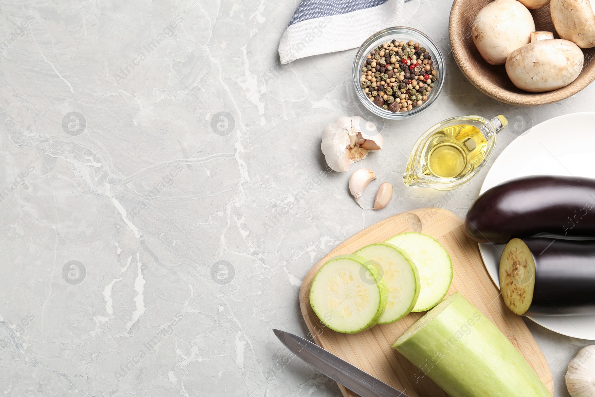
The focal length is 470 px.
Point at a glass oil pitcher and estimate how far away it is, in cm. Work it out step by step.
Position in the image: (453, 151)
Edge pixels: (404, 182), (505, 118)
Size in pixels = sqrt((505 - 404)**2 + (182 - 118)**2) = 120 px
Physical size ~ 10.5 cm
Depth = focal length * physical size / size in pixels = 470 * 10.5 / 120 = 41.1 cm
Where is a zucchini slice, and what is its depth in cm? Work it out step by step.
Position in the image: (394, 278)
Edge pixels: (381, 243), (406, 315)
Size in pixels = sqrt((406 - 381)**2 + (315 - 243)**2) = 76 px
Physical size ~ 6.0 cm
Depth = focal length * physical size / size in pixels = 470 * 6.0 / 76 = 37.1 cm
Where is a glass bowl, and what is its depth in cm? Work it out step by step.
Position in the image: (405, 37)
Edge pixels: (373, 112), (418, 31)
Size in pixels = sqrt((418 - 373)**2 + (112 - 31)**2) = 93 px
Physical size ~ 8.4 cm
Depth = focal length * physical size / size in pixels = 470 * 8.4 / 93 = 42.5 cm
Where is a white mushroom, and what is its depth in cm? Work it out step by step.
Position in the image: (544, 63)
Edge pixels: (506, 71), (583, 55)
Size in pixels = sqrt((583 - 506)**2 + (71 - 55)**2) = 79 px
Physical size ~ 6.3 cm
Depth = focal length * physical size / size in pixels = 470 * 6.3 / 79 = 37.5 cm
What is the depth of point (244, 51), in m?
0.45
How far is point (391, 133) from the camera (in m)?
0.44
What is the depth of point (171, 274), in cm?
43.7
